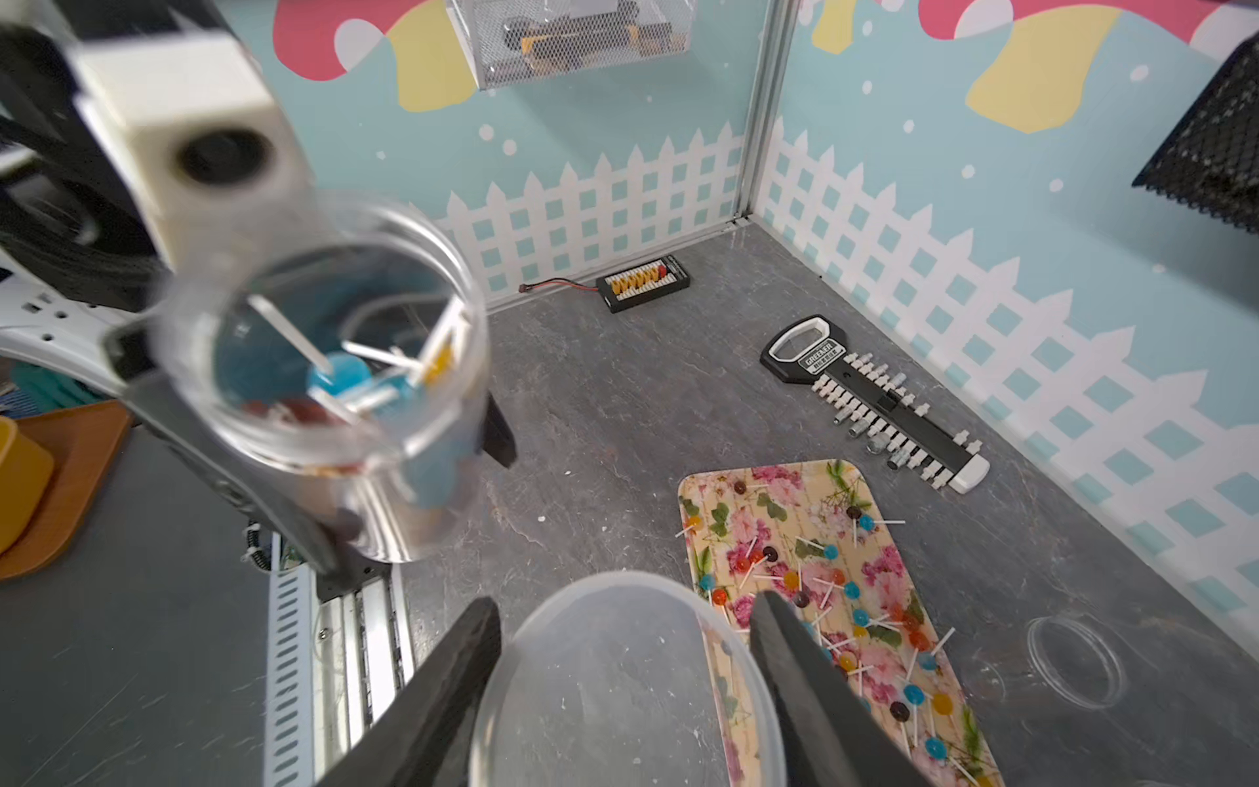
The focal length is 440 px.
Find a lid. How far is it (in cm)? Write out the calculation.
Pixel: (605, 695)
Endpoints: (490, 679), (762, 679)
Size in the image = 762 − 490 = 272 px
Real size ≈ 5.5 cm
Depth = focal length × real size / size in the image = 440 × 5.5 / 272 = 8.9 cm
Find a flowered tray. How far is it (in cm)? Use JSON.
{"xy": [846, 580], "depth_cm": 44.7}
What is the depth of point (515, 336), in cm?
67.5
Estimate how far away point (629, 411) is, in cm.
58.7
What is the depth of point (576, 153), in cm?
69.2
